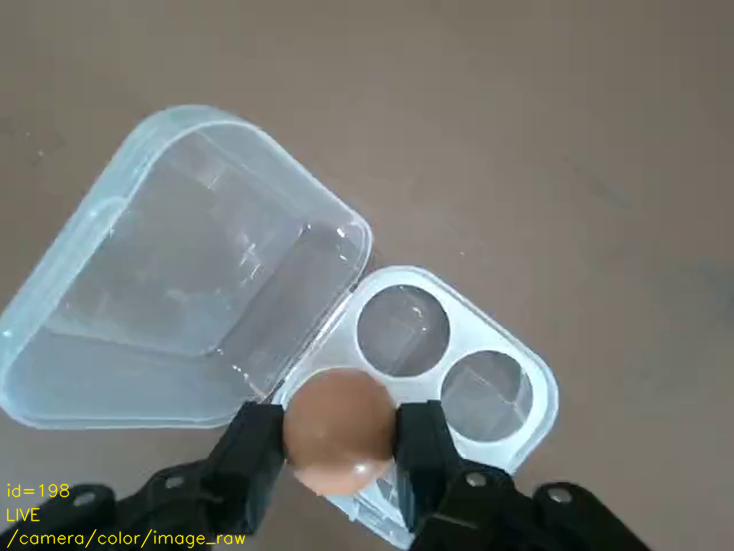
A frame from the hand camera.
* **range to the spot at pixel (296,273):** 19.0 centimetres
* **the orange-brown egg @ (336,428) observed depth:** 12.6 centimetres
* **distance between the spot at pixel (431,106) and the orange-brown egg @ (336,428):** 16.5 centimetres
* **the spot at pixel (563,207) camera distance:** 22.1 centimetres
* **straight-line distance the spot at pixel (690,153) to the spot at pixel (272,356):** 22.5 centimetres
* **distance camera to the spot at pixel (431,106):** 22.0 centimetres
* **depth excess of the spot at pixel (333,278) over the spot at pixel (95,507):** 10.2 centimetres
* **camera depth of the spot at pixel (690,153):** 21.8 centimetres
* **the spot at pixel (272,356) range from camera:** 19.0 centimetres
